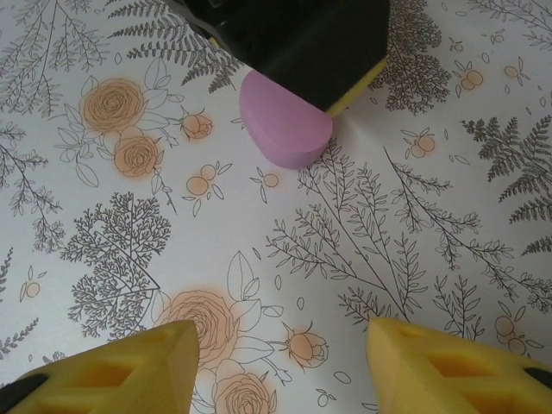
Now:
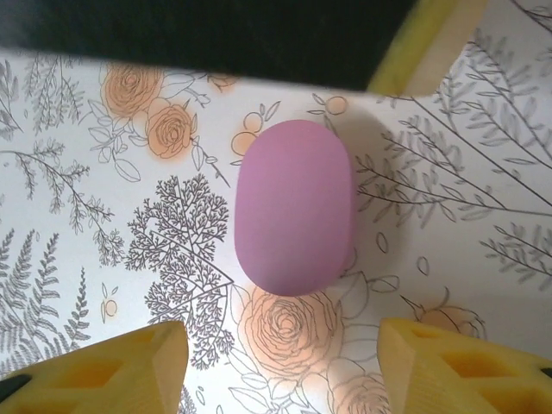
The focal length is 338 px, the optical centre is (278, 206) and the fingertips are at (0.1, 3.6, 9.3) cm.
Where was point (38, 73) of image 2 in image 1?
[16, 60]
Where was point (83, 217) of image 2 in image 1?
[27, 202]
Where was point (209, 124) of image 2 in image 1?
[172, 162]
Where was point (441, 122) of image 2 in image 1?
[333, 213]
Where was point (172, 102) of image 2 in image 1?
[145, 134]
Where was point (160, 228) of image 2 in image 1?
[106, 231]
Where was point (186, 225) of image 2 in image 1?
[130, 234]
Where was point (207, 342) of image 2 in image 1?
[122, 333]
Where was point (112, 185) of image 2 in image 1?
[68, 182]
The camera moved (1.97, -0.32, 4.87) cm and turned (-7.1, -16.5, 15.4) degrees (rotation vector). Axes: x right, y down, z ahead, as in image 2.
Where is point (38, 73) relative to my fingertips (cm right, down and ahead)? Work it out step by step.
In image 1: (16, 60)
Lens distortion: small
With the camera's turn undone = (16, 60) rotated by (7.1, 16.5, -15.4) degrees = (109, 93)
Shift in x = 109 - 38 = 71 px
Pixels from centre = 109 - 278 = -169 px
Depth = (focal length × move right - pixels from centre × move ahead) / shift = (338 × 1.97 - (-169) × 4.87) / 71 = (665.86 - (-823.03)) / 71 = 1488.89 / 71 = 21.0 cm
Right of the camera ≈ -15.2 cm
Down from the camera ≈ -8.4 cm
Offset = (right, down, depth) - fingertips = (-15.2, -8.4, 21.0) - (0.1, 3.6, 9.3) = (-15.3, -12.0, 11.7) cm
Between the fingers? no
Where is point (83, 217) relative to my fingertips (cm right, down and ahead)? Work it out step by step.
In image 1: (27, 202)
Lens distortion: small
With the camera's turn undone = (27, 202) rotated by (7.1, 16.5, -15.4) degrees = (155, 209)
Shift in x = 155 - 83 = 72 px
Pixels from centre = 155 - 278 = -123 px
Depth = (focal length × move right - pixels from centre × move ahead) / shift = (338 × 1.97 - (-123) × 4.87) / 72 = (665.86 - (-599.01)) / 72 = 1264.87 / 72 = 17.6 cm
Right of the camera = (x - centre x) × depth / focal length = (83 - 278) × 17.6 / 338 = -10.2 cm
Down from the camera = (y - centre y) × depth / focal length = (217 - 206) × 17.6 / 338 = 0.6 cm
Offset = (right, down, depth) - fingertips = (-10.2, 0.6, 17.6) - (0.1, 3.6, 9.3) = (-10.3, -3.0, 8.3) cm
Between the fingers? no
